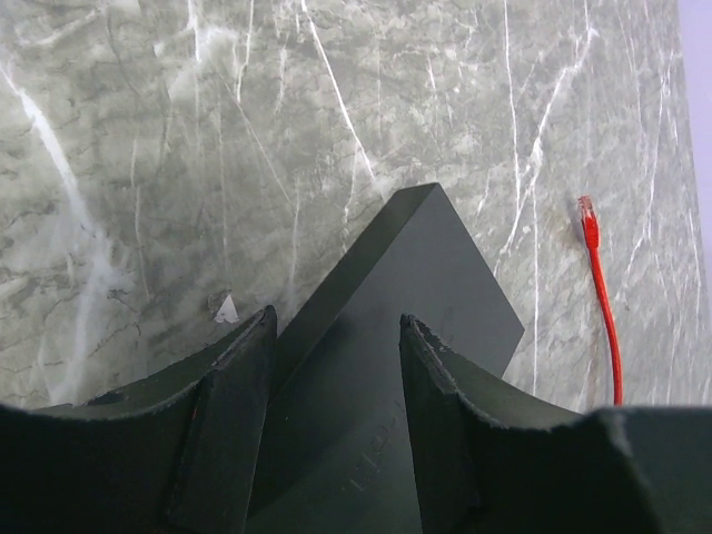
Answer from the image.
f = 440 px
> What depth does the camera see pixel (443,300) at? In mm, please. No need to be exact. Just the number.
188
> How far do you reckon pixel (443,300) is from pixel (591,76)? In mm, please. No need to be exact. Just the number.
271
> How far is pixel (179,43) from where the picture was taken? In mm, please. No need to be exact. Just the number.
144
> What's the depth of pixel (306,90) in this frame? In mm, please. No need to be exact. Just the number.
175
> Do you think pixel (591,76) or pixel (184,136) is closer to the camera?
pixel (184,136)
